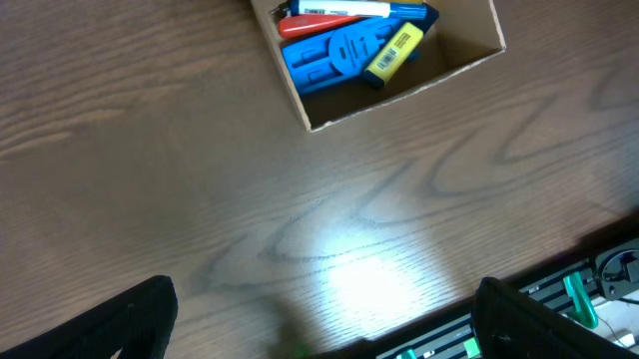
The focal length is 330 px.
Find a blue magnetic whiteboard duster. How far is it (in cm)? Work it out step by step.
Location: (326, 59)
Edges: (340, 28), (356, 76)
Span in pixels = √((356 - 340)² + (76 - 28)²) = 51 px
Physical span ≈ 5.1 cm
Depth = focal length · physical span / span in pixels = 330 · 5.1 / 51 = 33.0 cm
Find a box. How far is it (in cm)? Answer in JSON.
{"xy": [462, 41], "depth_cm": 33.5}
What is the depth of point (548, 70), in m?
0.392
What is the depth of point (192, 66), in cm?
35.5
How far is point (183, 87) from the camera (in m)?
0.357
